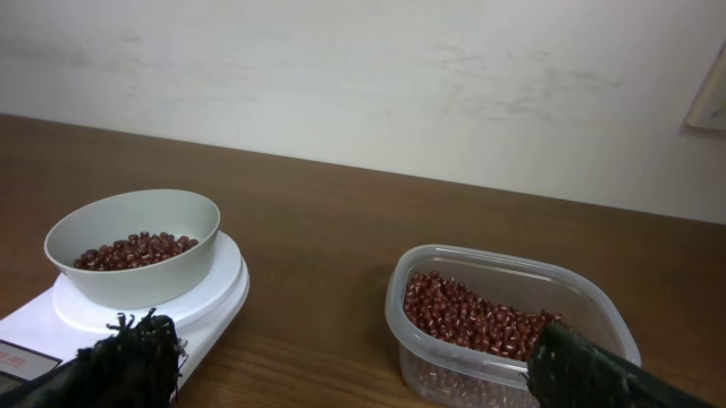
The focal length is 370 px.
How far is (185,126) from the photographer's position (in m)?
0.68

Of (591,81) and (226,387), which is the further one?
(591,81)

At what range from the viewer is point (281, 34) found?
1.872 ft

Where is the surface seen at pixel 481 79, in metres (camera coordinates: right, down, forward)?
(0.180, -0.183, 0.542)

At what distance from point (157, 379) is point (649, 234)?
63.4 cm

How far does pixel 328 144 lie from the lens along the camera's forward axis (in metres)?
0.64

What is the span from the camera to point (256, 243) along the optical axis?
1.401 feet

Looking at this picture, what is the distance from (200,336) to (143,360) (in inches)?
8.70

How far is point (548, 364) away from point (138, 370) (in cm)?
9.4

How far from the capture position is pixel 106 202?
31.5 centimetres

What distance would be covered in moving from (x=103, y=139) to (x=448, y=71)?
0.61 metres

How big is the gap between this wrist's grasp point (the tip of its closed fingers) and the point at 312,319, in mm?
251

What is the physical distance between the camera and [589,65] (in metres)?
0.51

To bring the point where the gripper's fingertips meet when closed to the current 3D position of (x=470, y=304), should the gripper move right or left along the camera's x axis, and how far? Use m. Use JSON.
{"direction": "right", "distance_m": 0.090}

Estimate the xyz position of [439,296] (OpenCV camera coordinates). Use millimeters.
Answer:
(63, 73, 292)

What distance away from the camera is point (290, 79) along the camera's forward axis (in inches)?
23.61

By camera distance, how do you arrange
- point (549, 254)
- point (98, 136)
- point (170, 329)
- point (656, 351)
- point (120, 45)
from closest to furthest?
point (170, 329) < point (656, 351) < point (549, 254) < point (120, 45) < point (98, 136)

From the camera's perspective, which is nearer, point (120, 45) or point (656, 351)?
point (656, 351)

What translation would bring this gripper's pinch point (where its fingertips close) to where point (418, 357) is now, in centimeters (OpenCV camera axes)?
(4.0, 7.0, 15.5)

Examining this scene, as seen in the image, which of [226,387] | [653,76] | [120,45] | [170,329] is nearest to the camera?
[170,329]

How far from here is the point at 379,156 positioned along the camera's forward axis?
629mm

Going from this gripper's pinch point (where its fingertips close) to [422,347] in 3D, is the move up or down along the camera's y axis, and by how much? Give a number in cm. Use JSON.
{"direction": "down", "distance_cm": 5.3}

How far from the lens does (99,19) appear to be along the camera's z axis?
619mm

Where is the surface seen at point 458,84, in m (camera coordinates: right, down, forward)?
(0.149, -0.179, 0.552)

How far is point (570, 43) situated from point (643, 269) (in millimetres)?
309

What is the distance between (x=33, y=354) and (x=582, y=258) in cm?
54.0

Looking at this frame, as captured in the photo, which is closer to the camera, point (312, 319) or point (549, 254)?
point (312, 319)
